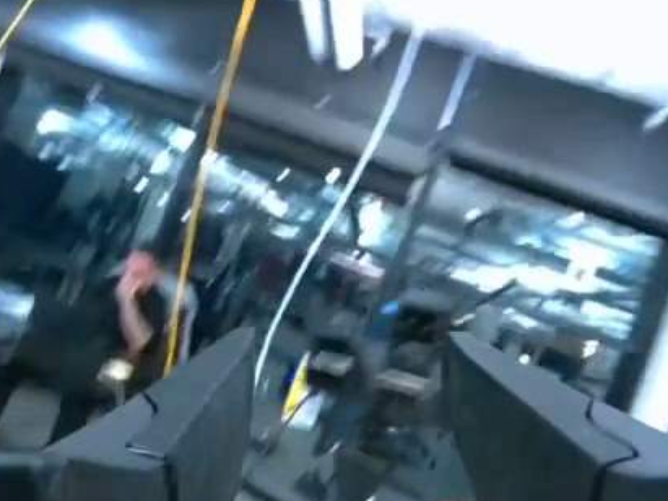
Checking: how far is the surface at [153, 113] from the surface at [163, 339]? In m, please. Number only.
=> 1.80
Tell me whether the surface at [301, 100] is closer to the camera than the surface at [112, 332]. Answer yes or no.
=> No
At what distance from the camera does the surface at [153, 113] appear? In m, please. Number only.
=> 3.65
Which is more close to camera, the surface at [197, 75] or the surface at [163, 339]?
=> surface at [163, 339]
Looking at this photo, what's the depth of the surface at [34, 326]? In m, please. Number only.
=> 2.16
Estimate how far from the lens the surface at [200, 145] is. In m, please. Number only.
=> 3.65
